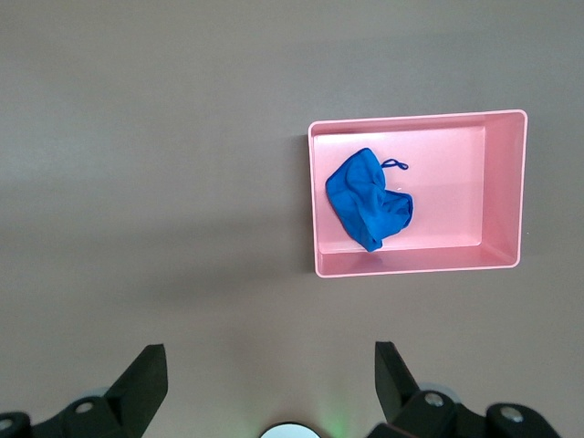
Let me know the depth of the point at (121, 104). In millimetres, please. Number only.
613
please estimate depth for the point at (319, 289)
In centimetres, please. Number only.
66.9
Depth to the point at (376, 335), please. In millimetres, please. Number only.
684
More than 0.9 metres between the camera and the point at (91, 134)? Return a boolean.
False
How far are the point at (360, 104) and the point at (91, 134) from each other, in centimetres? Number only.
47.8
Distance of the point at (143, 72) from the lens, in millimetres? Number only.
603
